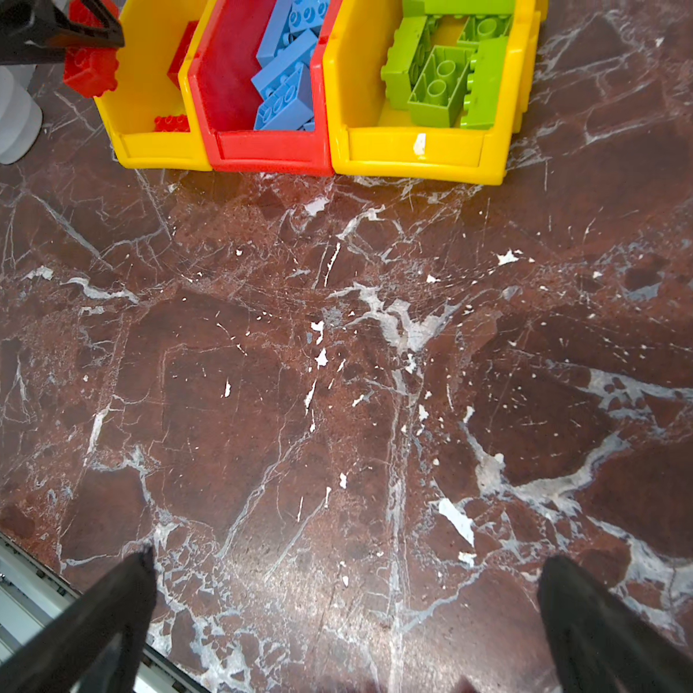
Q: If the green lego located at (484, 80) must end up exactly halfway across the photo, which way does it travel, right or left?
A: left
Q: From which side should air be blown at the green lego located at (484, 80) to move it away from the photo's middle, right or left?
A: left
